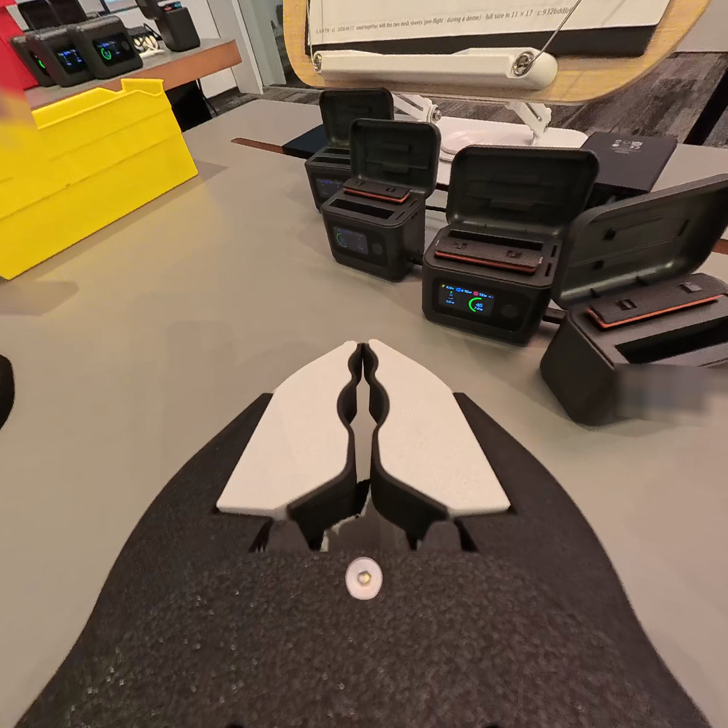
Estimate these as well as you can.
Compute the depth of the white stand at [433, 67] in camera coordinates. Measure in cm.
22.3 centimetres
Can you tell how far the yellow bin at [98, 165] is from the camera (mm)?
356 millimetres
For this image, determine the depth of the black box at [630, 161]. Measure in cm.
25.9 centimetres
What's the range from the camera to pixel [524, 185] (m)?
0.178 metres
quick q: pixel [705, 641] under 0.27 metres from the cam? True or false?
true
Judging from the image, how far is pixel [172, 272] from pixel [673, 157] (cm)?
50.8 centimetres
